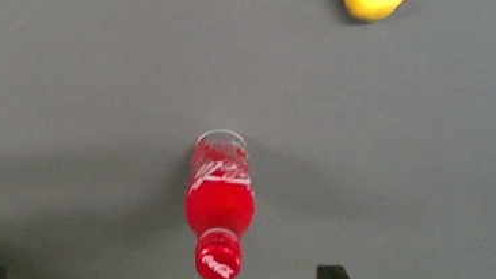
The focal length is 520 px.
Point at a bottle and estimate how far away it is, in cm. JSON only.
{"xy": [220, 198], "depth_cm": 35.9}
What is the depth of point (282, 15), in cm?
45.8
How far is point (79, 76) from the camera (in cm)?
47.8
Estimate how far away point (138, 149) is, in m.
0.493
